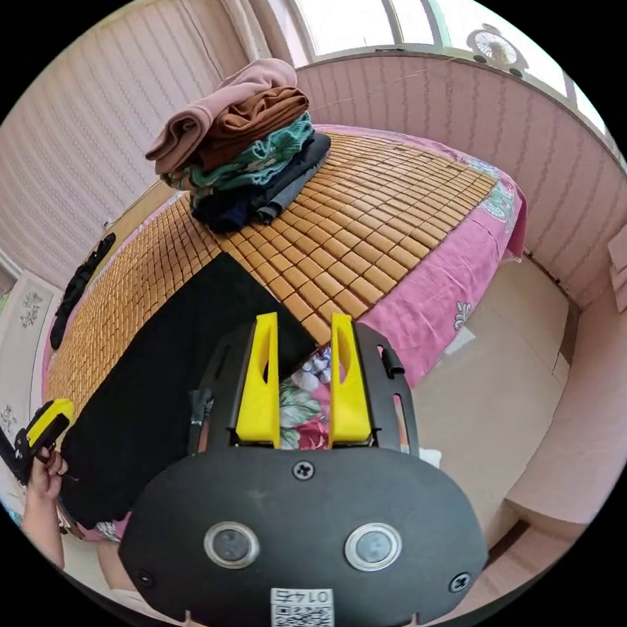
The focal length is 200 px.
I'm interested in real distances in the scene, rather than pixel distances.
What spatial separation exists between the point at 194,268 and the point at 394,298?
348 mm

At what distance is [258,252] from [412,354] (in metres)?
0.27

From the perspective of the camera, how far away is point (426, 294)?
0.21 m

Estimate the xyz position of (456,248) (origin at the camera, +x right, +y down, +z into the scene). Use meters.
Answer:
(0.203, -0.092, 0.230)

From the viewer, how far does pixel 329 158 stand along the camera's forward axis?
0.44m

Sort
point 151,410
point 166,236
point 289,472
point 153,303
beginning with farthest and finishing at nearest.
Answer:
point 166,236
point 153,303
point 151,410
point 289,472

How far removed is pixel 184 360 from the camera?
0.744ft

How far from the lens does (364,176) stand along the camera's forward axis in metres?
0.35

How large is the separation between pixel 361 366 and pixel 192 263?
1.281 ft

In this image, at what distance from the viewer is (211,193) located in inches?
13.18

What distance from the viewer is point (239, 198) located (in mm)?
321

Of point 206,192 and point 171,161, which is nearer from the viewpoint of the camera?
point 171,161

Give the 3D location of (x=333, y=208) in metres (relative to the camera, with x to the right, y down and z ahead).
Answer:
(0.036, -0.181, 0.314)

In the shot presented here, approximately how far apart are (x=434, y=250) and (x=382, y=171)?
25.3 cm

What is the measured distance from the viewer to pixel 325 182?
0.36m

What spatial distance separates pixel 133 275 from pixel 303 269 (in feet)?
1.71

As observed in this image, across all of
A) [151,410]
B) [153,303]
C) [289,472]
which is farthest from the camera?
[153,303]

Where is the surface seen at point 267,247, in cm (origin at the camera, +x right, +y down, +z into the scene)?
(-7.4, -10.8, 30.7)

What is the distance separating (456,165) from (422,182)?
171 millimetres

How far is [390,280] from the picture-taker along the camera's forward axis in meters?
0.23

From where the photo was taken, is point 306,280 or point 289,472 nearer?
point 289,472

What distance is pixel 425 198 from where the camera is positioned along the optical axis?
0.932 ft

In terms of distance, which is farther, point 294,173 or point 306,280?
point 294,173
